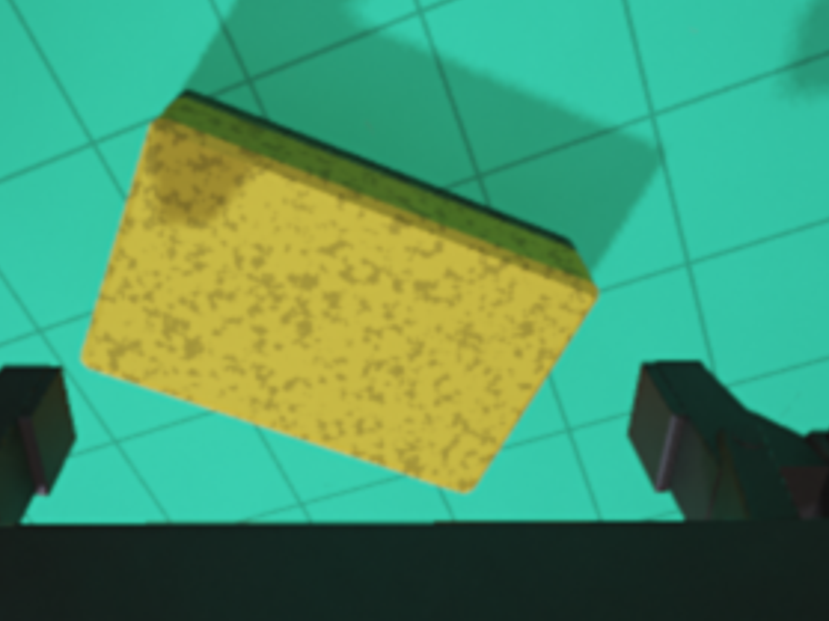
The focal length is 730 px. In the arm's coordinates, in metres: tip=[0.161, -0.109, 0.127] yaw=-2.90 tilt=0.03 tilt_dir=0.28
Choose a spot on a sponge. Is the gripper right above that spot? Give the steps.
Sponge: pixel (331, 295)
Where the gripper would land: (355, 315)
Offset right in the picture ≈ -0.006 m
Offset up in the picture ≈ 0.006 m
Picture right, in the arm's axes = (cos(yaw), sin(yaw)) = (cos(-2.90), sin(-2.90)) = (-0.971, -0.239)
Picture up, in the arm's axes = (-sin(yaw), cos(yaw)) = (0.239, -0.971)
Move = offset right × picture right + offset up × picture up = -0.006 × (-0.971, -0.239) + 0.006 × (0.239, -0.971) = (0.007, -0.004) m
Target = tip + move = (0.161, -0.109) + (0.007, -0.004) = (0.168, -0.113) m
Distance to move = √(0.007² + (-0.004)²) = 0.008 m
Lined up (within 0.02 m)? 0.008 < 0.02, so yes
